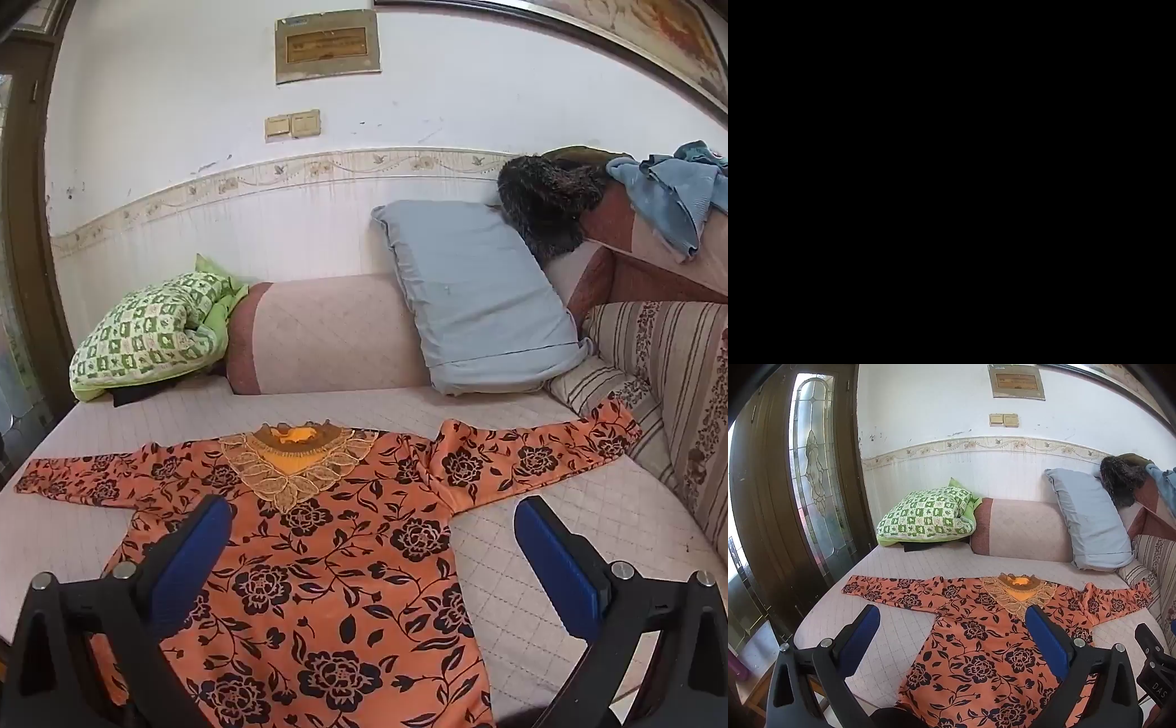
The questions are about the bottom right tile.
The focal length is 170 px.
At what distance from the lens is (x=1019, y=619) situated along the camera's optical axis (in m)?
0.456

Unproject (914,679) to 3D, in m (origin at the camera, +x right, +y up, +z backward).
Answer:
(-0.082, -0.271, -0.305)

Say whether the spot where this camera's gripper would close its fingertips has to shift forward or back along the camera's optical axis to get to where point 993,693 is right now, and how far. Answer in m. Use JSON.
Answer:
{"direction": "forward", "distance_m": 0.135}

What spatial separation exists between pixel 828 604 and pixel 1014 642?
0.670 metres

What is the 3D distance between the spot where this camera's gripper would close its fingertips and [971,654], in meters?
0.307

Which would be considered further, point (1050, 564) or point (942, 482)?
point (942, 482)

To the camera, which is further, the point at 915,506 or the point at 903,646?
the point at 915,506

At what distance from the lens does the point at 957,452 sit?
36.90 inches

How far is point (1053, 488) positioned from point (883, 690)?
1.087 meters

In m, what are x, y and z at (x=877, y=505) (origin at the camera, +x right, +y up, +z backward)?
(-0.617, 0.426, -1.290)

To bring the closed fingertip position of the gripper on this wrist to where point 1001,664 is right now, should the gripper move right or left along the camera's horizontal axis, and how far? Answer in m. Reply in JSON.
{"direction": "right", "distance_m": 0.115}

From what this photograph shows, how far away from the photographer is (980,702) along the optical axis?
0.249m

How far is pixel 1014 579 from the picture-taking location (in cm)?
60.5

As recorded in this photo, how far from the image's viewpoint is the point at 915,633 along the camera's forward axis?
0.432 m

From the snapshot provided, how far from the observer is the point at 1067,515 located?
64.9cm

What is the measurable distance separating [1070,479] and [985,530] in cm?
54.8

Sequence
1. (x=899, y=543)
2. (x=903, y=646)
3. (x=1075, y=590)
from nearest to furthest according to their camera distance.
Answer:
(x=903, y=646) < (x=1075, y=590) < (x=899, y=543)

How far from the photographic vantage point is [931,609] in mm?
501

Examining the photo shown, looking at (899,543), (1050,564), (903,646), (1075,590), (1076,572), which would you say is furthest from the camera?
(899,543)

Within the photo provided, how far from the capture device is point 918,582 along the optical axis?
634 mm

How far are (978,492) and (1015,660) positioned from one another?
950 millimetres

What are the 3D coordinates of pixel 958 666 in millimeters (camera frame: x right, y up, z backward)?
(14, -250, -335)

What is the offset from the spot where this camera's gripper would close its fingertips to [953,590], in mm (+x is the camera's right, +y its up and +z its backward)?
(4, -84, -447)

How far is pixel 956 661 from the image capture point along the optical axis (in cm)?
34.5

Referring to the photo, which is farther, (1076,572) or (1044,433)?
(1044,433)

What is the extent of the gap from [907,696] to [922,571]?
49.8 centimetres

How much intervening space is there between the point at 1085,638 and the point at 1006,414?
114.6 cm
